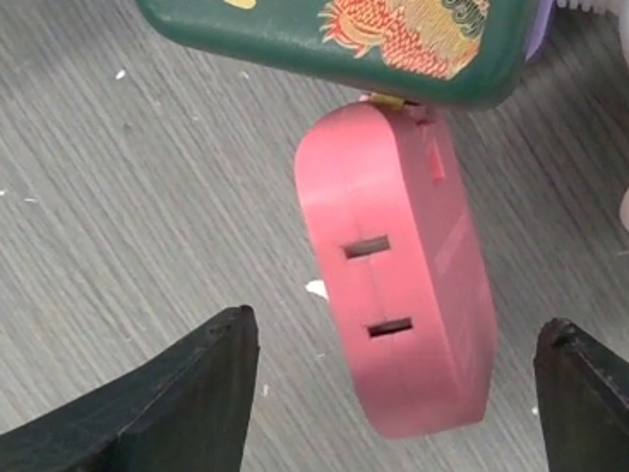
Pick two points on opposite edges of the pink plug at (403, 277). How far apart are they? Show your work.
Real size ≈ 5.2 cm
Endpoints: (359, 104), (443, 430)
Size in the image = sqrt((443 - 359)^2 + (430 - 104)^2) = 337 px
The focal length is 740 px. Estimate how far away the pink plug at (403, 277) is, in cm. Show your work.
Depth = focal length * real size / size in the image = 740 * 5.2 / 337 = 11.4 cm
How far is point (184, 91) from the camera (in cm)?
20.4
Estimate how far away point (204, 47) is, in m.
0.106
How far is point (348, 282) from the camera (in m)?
0.111
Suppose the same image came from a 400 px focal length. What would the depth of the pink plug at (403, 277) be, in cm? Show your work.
Depth = focal length * real size / size in the image = 400 * 5.2 / 337 = 6.2 cm
